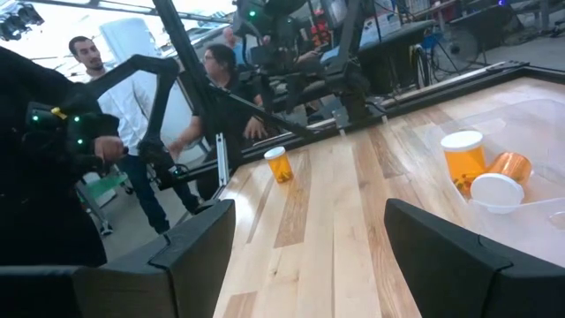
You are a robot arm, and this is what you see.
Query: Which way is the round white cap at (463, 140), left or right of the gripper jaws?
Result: Going by the photo, right.
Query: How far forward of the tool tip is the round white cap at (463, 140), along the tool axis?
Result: 23.0 cm along the approach axis.
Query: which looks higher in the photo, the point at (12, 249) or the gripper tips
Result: In the photo, the gripper tips appear higher than the point at (12, 249).
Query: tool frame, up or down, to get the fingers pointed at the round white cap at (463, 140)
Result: The gripper should go down.
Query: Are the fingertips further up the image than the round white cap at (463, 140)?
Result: No.
